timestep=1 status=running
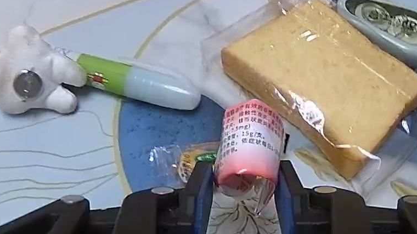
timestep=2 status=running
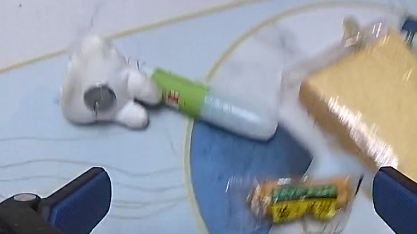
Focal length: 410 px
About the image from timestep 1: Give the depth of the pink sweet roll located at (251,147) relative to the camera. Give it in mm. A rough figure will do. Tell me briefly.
Roughly 136 mm from the viewpoint.

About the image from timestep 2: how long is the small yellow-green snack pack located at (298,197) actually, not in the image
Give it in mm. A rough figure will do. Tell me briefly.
It measures roughly 55 mm.

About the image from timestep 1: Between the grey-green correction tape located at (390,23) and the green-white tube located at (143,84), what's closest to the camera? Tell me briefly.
The green-white tube sits closer.

